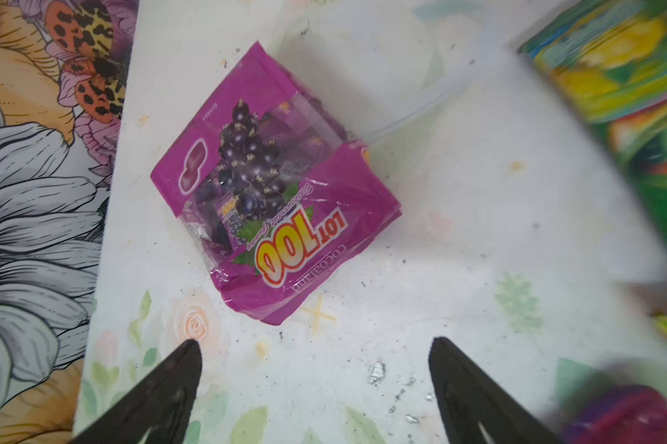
Prompt: Sweeping across the picture rightward, which of the green packet seen at (x=610, y=52) or the magenta snack packet seen at (x=279, y=200) gets touched first?
Response: the magenta snack packet

Prompt: To make the green packet seen at (x=610, y=52) bump the magenta snack packet seen at (x=279, y=200) by a sideways shove, should the shove go leftward or rightward, as the camera sees it?
Response: leftward

